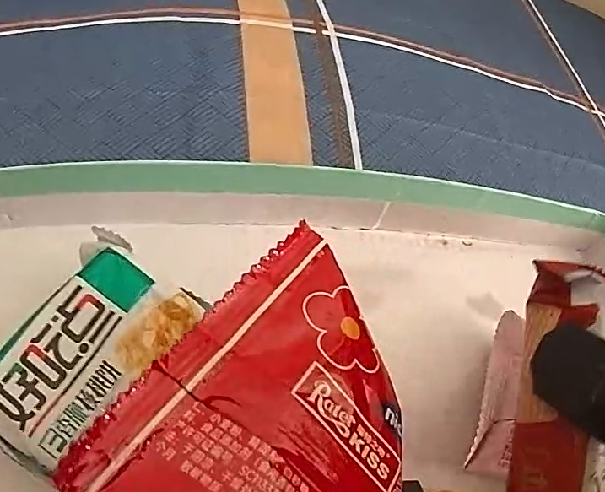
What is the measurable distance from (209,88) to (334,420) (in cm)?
16.9

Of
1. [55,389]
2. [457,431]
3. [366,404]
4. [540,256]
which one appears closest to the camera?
[366,404]

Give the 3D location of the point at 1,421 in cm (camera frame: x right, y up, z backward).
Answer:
(-7.8, -4.1, -11.1)

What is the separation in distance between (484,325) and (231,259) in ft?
0.333

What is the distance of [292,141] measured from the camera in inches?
8.40

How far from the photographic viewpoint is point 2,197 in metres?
0.151

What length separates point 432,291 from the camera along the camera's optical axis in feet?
0.644

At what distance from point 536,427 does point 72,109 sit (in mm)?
198

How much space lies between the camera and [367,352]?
0.334ft

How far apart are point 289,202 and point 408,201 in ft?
0.149

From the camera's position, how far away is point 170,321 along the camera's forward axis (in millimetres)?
134

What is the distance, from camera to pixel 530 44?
334mm

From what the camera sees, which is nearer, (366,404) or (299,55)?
(366,404)

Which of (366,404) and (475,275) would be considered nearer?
(366,404)

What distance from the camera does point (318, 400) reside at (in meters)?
0.089

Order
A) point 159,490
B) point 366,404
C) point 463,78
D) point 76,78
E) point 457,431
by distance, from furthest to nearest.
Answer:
point 463,78, point 76,78, point 457,431, point 366,404, point 159,490

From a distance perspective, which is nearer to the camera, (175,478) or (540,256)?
(175,478)

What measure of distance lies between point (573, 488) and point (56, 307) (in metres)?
0.134

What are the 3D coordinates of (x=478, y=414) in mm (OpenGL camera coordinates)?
(65, -60, -175)

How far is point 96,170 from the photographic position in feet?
0.510

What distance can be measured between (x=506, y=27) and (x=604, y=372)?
32.0 cm

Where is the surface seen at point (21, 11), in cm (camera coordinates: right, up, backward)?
(-14.2, 13.1, -22.3)

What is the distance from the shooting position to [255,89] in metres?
0.222
